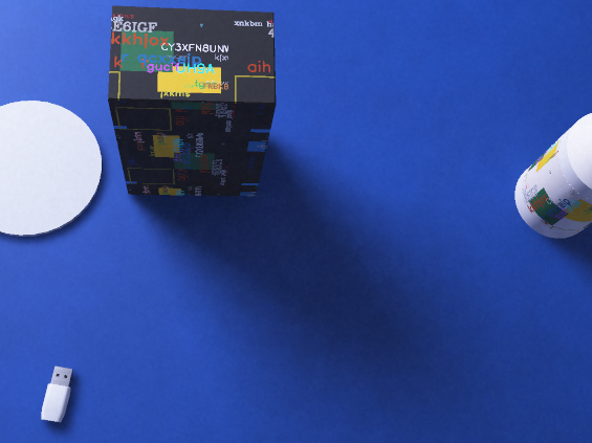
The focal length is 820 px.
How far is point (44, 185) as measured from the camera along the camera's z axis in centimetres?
58.8

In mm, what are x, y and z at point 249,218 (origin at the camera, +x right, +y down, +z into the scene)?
(-34, -2, 603)

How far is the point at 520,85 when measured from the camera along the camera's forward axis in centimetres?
66.5

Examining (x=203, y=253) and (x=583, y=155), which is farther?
(x=203, y=253)

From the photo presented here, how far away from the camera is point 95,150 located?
0.600m

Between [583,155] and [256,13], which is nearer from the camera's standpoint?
[256,13]

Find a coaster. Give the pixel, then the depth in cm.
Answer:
(29, 168), 59.0 cm

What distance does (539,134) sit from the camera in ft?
2.142

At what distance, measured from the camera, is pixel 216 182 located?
0.578 m

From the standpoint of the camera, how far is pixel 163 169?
551 millimetres

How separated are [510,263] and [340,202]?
136 mm

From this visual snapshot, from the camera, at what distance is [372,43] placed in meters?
0.660

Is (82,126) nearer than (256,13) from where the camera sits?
No

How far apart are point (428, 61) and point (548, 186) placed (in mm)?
152

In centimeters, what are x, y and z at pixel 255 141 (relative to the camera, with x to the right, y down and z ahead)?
(-2.5, -4.9, 51.2)

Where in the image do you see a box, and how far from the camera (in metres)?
(192, 98), 0.456 metres

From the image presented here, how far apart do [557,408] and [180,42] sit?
365 mm

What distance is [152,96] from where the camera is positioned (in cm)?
45.4

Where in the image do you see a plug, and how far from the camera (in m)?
[57,395], 0.542 m

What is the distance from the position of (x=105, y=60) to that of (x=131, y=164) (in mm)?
126
